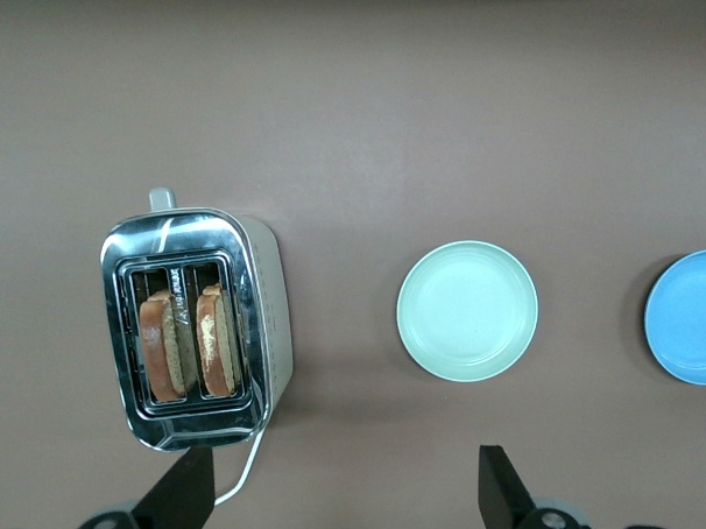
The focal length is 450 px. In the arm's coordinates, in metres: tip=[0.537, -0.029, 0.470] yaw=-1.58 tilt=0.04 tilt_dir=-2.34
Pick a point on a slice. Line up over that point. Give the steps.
Slice: pixel (159, 340)
Spot straight below the gripper: (360, 290)
Error right in the image: about -0.184 m
Error up in the image: about -0.014 m
Image right, in the arm's axes = (cos(yaw), sin(yaw)) = (cos(-1.58), sin(-1.58)) = (-0.009, -1.000)
Image up, in the arm's axes = (-sin(yaw), cos(yaw)) = (1.000, -0.009)
Move = error right * image right + error up * image up = -0.184 * (-0.009, -1.000) + (-0.014) * (1.000, -0.009) = (-0.012, 0.184) m
New position = tip + move = (0.537, -0.029) + (-0.012, 0.184) = (0.525, 0.155) m
Length of the move = sqrt((-0.012)^2 + 0.184^2) = 0.184 m
Lined up to begin with (within 0.02 m)? 0.184 >= 0.02, so no
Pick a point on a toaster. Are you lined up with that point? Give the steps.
Toaster: pixel (182, 251)
Spot straight below the gripper: (360, 290)
Error right in the image: about -0.173 m
Error up in the image: about 0.066 m
Image right, in the arm's axes = (cos(yaw), sin(yaw)) = (cos(-1.58), sin(-1.58)) = (-0.009, -1.000)
Image up, in the arm's axes = (-sin(yaw), cos(yaw)) = (1.000, -0.009)
Move = error right * image right + error up * image up = -0.173 * (-0.009, -1.000) + 0.066 * (1.000, -0.009) = (0.068, 0.172) m
New position = tip + move = (0.537, -0.029) + (0.068, 0.172) = (0.605, 0.143) m
Length of the move = sqrt(0.068^2 + 0.172^2) = 0.185 m
Lined up (within 0.02 m)? 0.185 >= 0.02, so no
